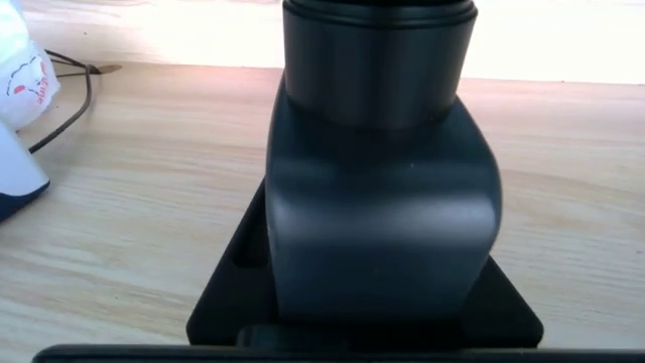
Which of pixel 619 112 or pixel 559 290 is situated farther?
pixel 619 112

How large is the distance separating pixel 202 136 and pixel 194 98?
0.11 meters

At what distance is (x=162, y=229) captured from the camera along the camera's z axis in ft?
0.77

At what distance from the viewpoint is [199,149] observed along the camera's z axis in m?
0.32

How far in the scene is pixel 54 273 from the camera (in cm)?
20.7

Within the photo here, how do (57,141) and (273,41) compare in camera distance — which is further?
(273,41)

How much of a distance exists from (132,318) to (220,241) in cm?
6.4

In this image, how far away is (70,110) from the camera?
411 mm

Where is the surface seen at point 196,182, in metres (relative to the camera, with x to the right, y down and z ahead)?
(-0.103, 0.001, 0.278)

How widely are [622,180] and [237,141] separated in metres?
0.33

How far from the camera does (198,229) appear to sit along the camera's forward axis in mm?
233

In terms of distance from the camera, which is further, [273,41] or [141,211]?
[273,41]

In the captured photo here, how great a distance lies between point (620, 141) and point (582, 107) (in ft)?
0.23

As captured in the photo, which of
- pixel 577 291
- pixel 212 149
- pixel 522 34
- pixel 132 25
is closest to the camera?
pixel 577 291

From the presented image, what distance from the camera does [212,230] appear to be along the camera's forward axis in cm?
23.2

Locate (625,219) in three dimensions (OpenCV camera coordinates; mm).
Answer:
(210, 26, 227)

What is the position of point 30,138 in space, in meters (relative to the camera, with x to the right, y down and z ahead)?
(-0.307, -0.046, 0.355)

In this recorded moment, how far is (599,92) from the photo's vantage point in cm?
38.6

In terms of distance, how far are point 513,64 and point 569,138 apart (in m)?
0.15

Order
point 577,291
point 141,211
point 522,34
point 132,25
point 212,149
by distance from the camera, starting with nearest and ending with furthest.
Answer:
point 577,291
point 141,211
point 212,149
point 522,34
point 132,25

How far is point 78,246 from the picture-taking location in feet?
0.74

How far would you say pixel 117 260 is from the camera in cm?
21.4

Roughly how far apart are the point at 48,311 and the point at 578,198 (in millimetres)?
354
